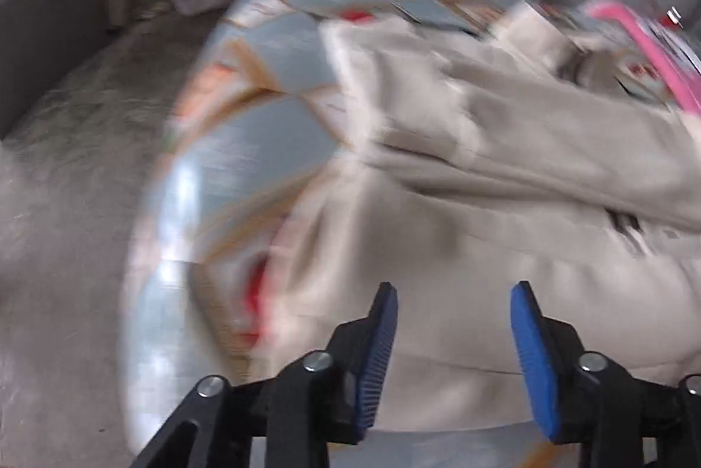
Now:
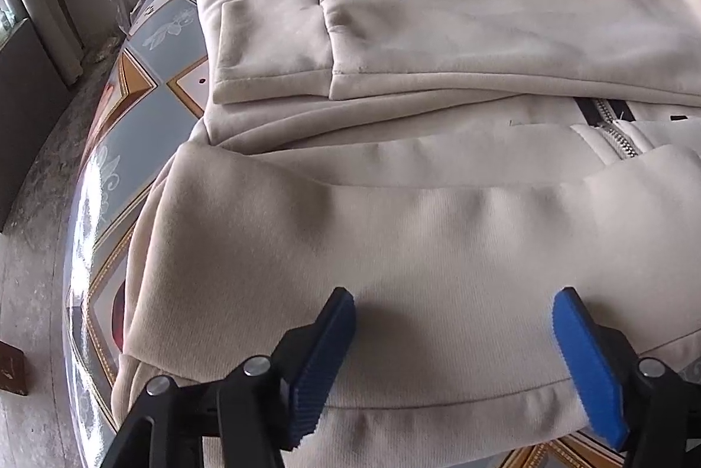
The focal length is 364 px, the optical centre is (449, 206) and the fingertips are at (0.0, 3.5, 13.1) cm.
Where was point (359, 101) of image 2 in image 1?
[479, 176]
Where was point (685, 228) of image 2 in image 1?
[667, 305]
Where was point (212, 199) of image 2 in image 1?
[391, 217]
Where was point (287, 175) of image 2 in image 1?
[439, 217]
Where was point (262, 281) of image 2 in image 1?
[415, 283]
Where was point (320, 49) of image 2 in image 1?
[451, 126]
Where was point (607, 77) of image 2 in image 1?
[629, 197]
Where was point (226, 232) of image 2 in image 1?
[396, 243]
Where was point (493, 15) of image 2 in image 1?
[565, 132]
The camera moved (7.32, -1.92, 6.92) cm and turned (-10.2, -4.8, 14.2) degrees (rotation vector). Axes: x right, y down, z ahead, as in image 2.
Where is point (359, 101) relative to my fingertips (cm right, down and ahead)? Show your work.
Match in image 1: (479, 176)
Lens distortion: small
With the camera's turn undone = (479, 176) rotated by (10.2, 4.8, -14.2) degrees = (494, 98)
Shift in x = 494 - 359 = 135 px
Pixels from centre = 494 - 449 = 45 px
Depth = (focal length * move right - pixels from centre * move ahead) / shift = (364 * 7.32 - 45 * 6.92) / 135 = (2664.48 - 311.4) / 135 = 2353.08 / 135 = 17.4 cm
Right of the camera ≈ -4.5 cm
Down from the camera ≈ -5.3 cm
Offset = (right, down, depth) - fingertips = (-4.5, -5.3, 17.4) - (0.0, 3.5, 13.1) = (-4.5, -8.8, 4.3) cm
Between the fingers? no
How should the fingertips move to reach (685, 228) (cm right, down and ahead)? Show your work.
Match in image 1: (667, 305)
Lens distortion: too large to triangulate
Estimated depth ≈ 13.7 cm
Right of the camera ≈ 10.5 cm
Down from the camera ≈ 1.0 cm
Offset = (right, down, depth) - fingertips = (10.5, 1.0, 13.7) - (0.0, 3.5, 13.1) = (10.5, -2.5, 0.6) cm
Between the fingers? no
